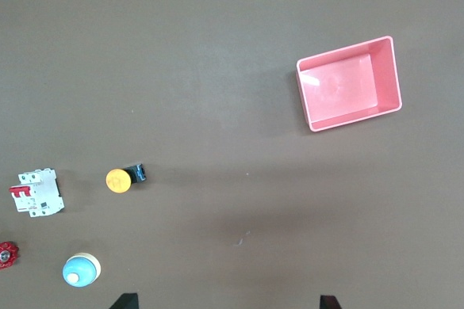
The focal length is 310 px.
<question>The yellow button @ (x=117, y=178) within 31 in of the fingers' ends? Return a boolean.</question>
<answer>True</answer>
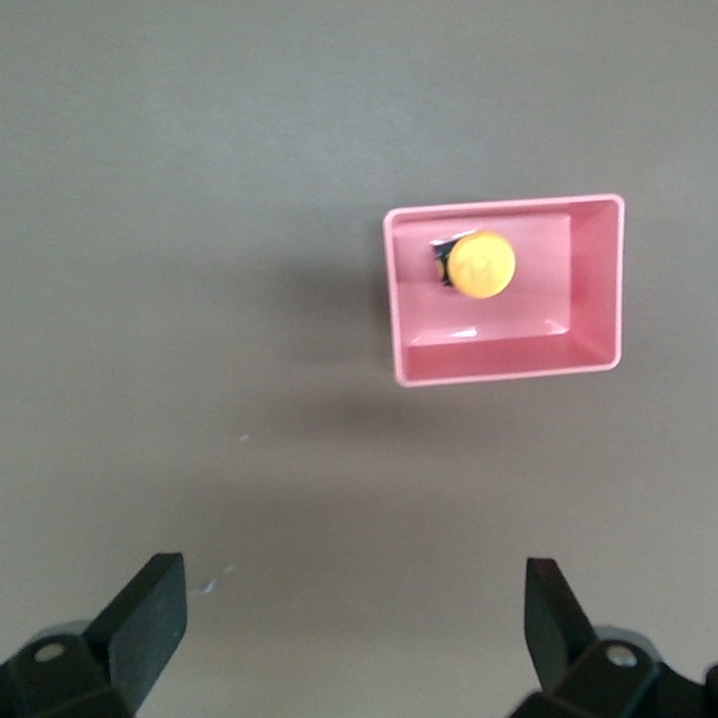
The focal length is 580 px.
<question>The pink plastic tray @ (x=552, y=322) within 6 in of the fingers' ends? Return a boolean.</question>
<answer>False</answer>
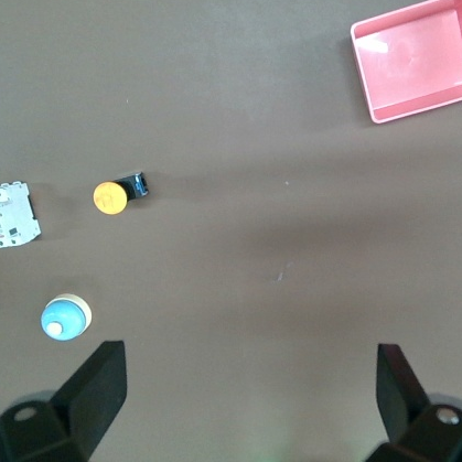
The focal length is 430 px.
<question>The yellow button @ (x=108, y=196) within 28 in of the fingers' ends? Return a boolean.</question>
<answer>True</answer>
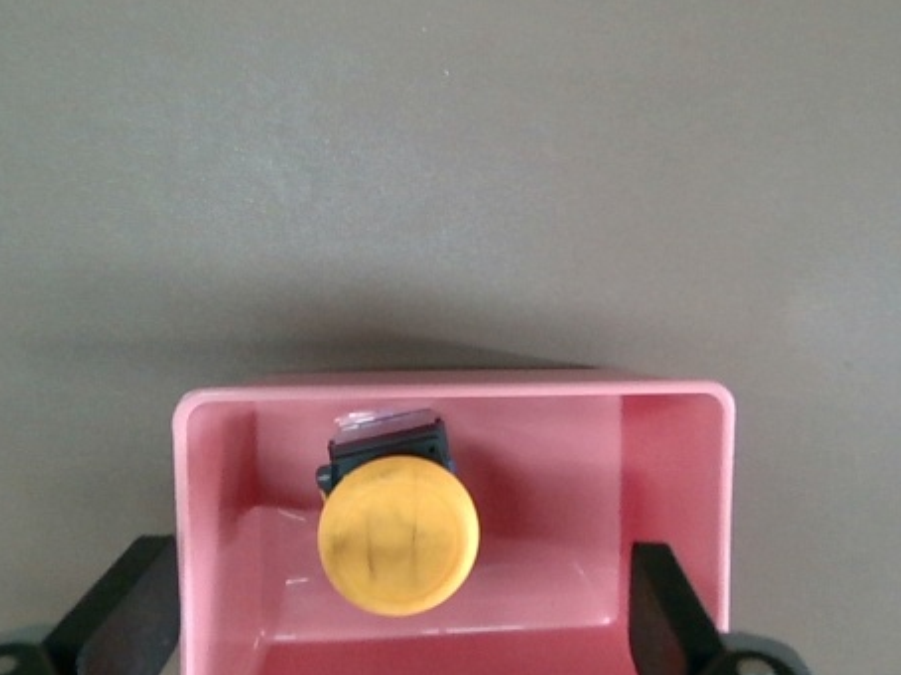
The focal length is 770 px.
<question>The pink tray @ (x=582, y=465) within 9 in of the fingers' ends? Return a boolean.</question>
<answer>True</answer>
